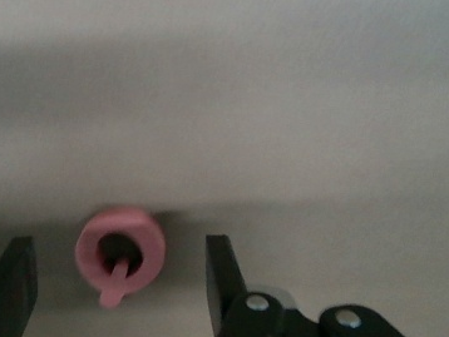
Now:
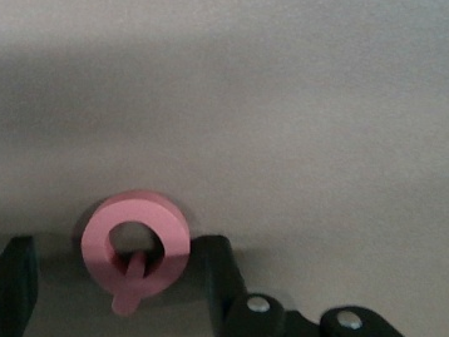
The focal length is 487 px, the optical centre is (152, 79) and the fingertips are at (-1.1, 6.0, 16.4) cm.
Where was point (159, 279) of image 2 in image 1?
[141, 278]
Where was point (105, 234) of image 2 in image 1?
[97, 236]
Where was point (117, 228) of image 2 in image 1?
[107, 231]
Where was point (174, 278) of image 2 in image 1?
[154, 277]
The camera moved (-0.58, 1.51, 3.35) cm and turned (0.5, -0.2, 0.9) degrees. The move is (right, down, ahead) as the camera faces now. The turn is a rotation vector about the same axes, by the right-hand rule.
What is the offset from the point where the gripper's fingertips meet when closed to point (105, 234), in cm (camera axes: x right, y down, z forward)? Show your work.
Match in image 1: (97, 236)
Lens distortion: small
Without the rotation = (97, 236) rotated by (-0.5, 0.2, -0.9) degrees = (101, 241)
Parallax in y = 241 - 234 = 7 px, too small to triangulate
Estimated depth ≈ 14.4 cm
Right of the camera = (x - centre x) * depth / focal length = (105 - 152) * 14.4 / 487 = -1.4 cm
Down from the camera = (y - centre y) * depth / focal length = (234 - 79) * 14.4 / 487 = 4.6 cm
Offset = (right, down, depth) - fingertips = (-1.4, 4.6, 14.4) - (-1.1, 6.0, 16.4) = (-0.3, -1.4, -2.0) cm
Between the fingers? maybe
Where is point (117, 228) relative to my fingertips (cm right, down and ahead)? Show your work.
Match in image 1: (107, 231)
Lens distortion: small
Without the rotation = (107, 231) rotated by (-0.5, 0.2, -0.9) degrees = (111, 236)
Parallax in y = 236 - 228 = 8 px, too small to triangulate
Estimated depth ≈ 15.2 cm
Right of the camera = (x - centre x) * depth / focal length = (117 - 152) * 15.2 / 487 = -1.1 cm
Down from the camera = (y - centre y) * depth / focal length = (228 - 79) * 15.2 / 487 = 4.7 cm
Offset = (right, down, depth) - fingertips = (-1.1, 4.7, 15.2) - (-1.1, 6.0, 16.4) = (0.0, -1.3, -1.2) cm
Between the fingers? maybe
